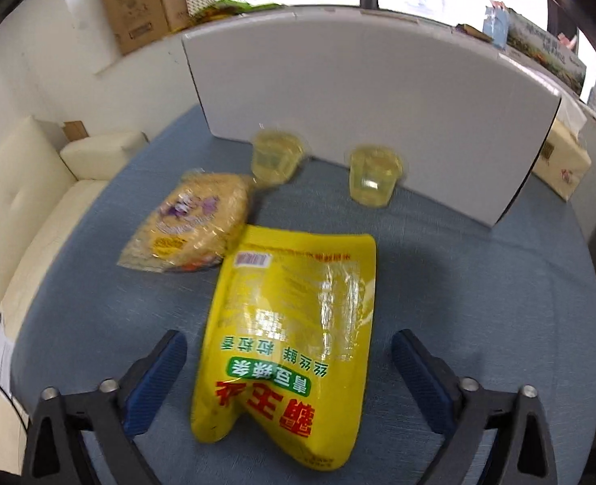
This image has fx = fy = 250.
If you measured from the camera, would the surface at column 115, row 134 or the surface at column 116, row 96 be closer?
surface at column 116, row 96
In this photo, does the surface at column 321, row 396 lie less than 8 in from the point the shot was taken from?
Yes.
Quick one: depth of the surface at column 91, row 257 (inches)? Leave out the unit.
6.3
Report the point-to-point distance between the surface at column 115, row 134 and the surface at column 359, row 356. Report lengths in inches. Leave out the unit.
35.8
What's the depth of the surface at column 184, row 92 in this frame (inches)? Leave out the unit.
17.9
